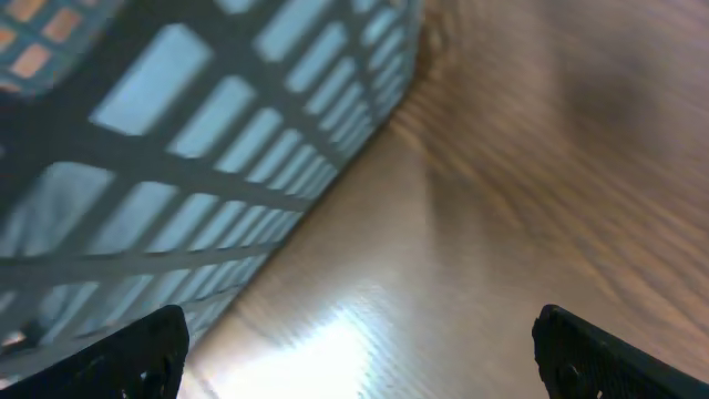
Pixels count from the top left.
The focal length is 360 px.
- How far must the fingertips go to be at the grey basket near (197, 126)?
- 0.068 m
